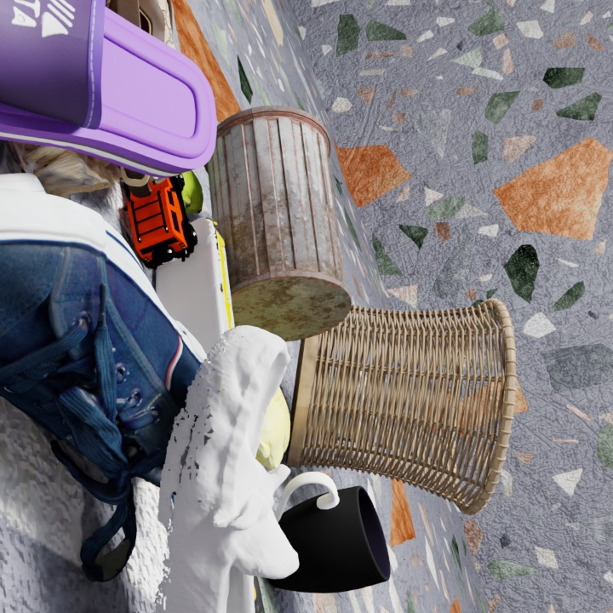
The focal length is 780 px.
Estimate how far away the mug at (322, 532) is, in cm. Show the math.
Edge pixels: (268, 579), (388, 579)
Physical span: about 10.5 cm
Apparent span = 388 - 268 = 120 px
Distance from the camera = focal length * physical span / apparent span = 780 * 10.5 / 120 = 68.2 cm
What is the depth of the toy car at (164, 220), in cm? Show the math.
Edge pixels: (133, 173), (155, 269)
Physical span: about 8.4 cm
Apparent span = sqrt((155 - 133)^2 + (269 - 173)^2) = 98 px
Distance from the camera = focal length * physical span / apparent span = 780 * 8.4 / 98 = 66.9 cm
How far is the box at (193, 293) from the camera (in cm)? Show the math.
Edge pixels: (192, 221), (209, 350)
Physical span: about 10.7 cm
Apparent span = sqrt((209 - 192)^2 + (350 - 221)^2) = 130 px
Distance from the camera = focal length * physical span / apparent span = 780 * 10.7 / 130 = 64.2 cm
